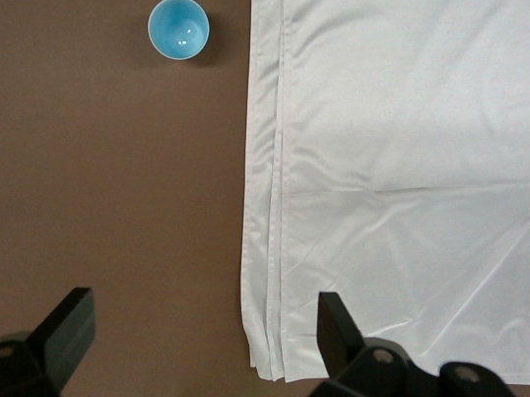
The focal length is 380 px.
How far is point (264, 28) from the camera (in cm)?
55.3
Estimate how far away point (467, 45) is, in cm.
55.7
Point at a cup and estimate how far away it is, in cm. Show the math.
Position in the image: (178, 29)
Endpoints: (148, 28), (209, 28)
Apparent size = 209 - 148 = 61 px
Actual size: about 8.0 cm
Depth = focal length * actual size / apparent size = 380 * 8.0 / 61 = 49.8 cm
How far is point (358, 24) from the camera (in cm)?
55.1
